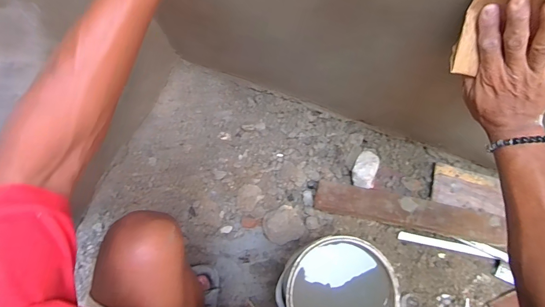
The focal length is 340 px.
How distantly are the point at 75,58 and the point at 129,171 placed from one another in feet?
1.72

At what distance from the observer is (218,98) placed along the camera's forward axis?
0.82m

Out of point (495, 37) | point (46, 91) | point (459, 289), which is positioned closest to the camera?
point (46, 91)

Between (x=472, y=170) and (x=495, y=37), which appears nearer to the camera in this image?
(x=495, y=37)

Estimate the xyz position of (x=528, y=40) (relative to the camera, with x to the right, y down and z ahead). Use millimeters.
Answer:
(263, -116, 352)

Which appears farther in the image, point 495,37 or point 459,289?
point 459,289

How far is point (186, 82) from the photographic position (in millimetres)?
812

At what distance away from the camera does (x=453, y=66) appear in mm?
392

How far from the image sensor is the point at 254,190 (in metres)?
0.75

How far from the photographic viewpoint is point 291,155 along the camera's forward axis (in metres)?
0.77

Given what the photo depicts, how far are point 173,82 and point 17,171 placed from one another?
550 millimetres

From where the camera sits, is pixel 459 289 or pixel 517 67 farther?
pixel 459 289

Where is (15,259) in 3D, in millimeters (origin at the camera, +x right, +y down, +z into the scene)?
(-187, 77, 250)

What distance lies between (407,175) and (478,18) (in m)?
0.46

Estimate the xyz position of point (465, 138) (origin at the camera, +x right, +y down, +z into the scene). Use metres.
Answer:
(0.404, -0.032, 0.718)

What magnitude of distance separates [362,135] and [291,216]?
23.9 cm

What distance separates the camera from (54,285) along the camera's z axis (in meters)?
0.27

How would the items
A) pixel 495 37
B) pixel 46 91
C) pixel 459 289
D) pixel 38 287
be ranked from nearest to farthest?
pixel 38 287, pixel 46 91, pixel 495 37, pixel 459 289

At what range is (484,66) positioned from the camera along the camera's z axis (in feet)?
1.28

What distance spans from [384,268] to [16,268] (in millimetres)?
497

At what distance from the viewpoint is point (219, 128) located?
2.654 ft

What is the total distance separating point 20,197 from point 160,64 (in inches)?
20.52

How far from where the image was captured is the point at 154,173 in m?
0.79
